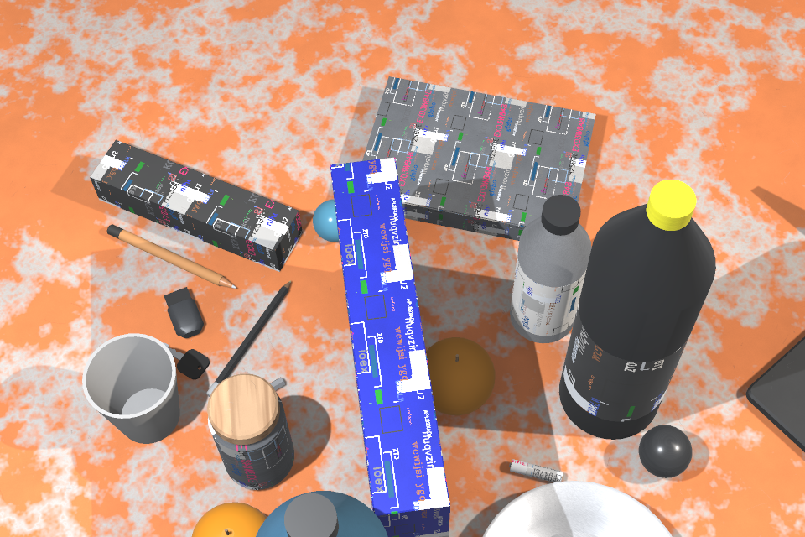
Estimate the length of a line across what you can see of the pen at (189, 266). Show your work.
Actual size ≈ 13.9 cm
Opposite edges: (108, 228), (236, 288)
Size in pixels = √((236 − 108)² + (288 − 228)²) = 141 px
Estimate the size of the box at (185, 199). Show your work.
Actual size ≈ 20.2 cm
Opposite edges: (98, 164), (295, 243)
Size in pixels = √((295 − 98)² + (243 − 164)²) = 212 px
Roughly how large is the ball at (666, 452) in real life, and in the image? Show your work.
Actual size ≈ 4.2 cm
Opposite edges: (646, 432), (684, 470)
Size in pixels = √((684 − 646)² + (470 − 432)²) = 54 px
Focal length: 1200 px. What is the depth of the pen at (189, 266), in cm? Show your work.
Depth = focal length × actual size ÷ size in pixels = 1200 × 13.9 ÷ 141 = 118.3 cm
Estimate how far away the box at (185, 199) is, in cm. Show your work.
Depth = focal length × actual size ÷ size in pixels = 1200 × 20.2 ÷ 212 = 114.3 cm
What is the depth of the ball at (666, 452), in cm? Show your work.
Depth = focal length × actual size ÷ size in pixels = 1200 × 4.2 ÷ 54 = 93.3 cm
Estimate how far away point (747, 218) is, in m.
1.14
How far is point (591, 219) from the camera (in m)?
1.14
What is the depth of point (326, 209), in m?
1.10
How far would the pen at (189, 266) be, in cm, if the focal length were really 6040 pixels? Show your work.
Depth = focal length × actual size ÷ size in pixels = 6040 × 13.9 ÷ 141 = 595.4 cm
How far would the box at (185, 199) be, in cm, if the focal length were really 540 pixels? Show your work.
Depth = focal length × actual size ÷ size in pixels = 540 × 20.2 ÷ 212 = 51.5 cm
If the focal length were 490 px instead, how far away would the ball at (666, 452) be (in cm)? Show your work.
Depth = focal length × actual size ÷ size in pixels = 490 × 4.2 ÷ 54 = 38.1 cm
